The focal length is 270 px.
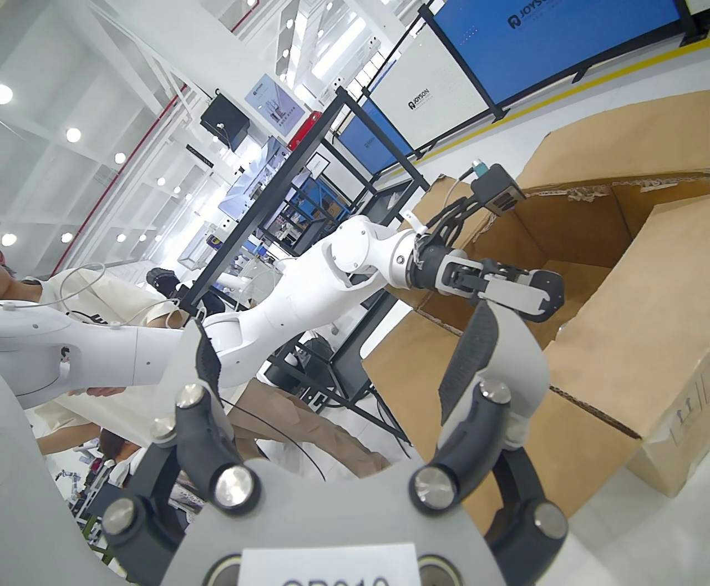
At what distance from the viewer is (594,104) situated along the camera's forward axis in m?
1.348

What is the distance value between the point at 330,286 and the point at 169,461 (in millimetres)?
299

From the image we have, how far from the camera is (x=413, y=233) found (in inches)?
13.20

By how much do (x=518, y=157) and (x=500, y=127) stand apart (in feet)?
2.382

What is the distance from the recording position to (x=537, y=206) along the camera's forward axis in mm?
387

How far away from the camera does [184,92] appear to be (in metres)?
4.316

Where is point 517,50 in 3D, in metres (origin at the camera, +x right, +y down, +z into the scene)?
(1.232, -1.764, 1.711)

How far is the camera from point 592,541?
237 mm

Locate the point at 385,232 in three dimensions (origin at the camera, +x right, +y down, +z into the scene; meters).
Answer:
(0.053, -0.085, 0.363)

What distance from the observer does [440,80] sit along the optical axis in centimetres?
232.5

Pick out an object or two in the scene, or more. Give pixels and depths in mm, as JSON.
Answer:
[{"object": "box", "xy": [610, 310], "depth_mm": 229}]

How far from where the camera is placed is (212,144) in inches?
179.74

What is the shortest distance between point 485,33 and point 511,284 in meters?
2.621

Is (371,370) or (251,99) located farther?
(251,99)

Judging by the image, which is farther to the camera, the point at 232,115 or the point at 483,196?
the point at 232,115

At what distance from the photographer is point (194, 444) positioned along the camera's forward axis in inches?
2.67

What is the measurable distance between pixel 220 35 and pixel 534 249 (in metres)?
5.249

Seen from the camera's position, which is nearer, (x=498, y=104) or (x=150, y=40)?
(x=498, y=104)
